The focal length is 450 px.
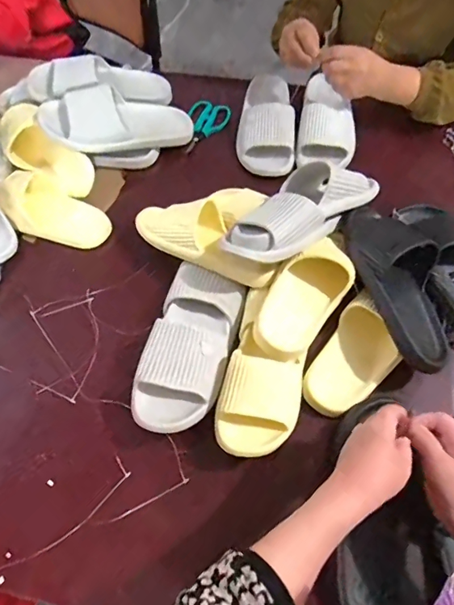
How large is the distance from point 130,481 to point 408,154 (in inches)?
29.95

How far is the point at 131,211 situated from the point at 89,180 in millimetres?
95

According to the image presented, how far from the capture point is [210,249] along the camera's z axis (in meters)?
0.676

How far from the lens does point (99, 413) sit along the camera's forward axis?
64.1cm

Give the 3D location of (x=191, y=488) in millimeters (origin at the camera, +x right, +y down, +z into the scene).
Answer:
(-47, 248, 597)

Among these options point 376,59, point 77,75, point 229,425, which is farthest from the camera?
point 77,75

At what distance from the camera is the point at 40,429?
0.640 metres

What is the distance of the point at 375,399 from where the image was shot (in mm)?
614

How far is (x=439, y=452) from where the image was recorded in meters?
0.473

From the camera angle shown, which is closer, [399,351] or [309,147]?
[399,351]

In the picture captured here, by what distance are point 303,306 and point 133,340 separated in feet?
0.857

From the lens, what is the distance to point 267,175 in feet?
2.727

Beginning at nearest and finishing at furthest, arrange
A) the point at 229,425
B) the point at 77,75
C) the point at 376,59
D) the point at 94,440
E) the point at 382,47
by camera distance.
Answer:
the point at 229,425 < the point at 94,440 < the point at 376,59 < the point at 77,75 < the point at 382,47

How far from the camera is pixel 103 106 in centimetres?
78.2

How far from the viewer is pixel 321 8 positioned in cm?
100.6

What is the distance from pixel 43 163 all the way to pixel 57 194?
8.1 cm

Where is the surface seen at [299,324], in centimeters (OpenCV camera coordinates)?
(10.6, 3.2, 65.6)

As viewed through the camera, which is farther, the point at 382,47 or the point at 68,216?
the point at 382,47

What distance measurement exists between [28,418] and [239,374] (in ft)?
1.055

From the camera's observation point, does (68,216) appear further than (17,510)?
Yes

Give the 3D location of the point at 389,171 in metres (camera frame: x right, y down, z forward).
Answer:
(0.325, -0.263, 0.896)

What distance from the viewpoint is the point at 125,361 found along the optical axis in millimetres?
670

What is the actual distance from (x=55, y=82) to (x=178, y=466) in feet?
2.456
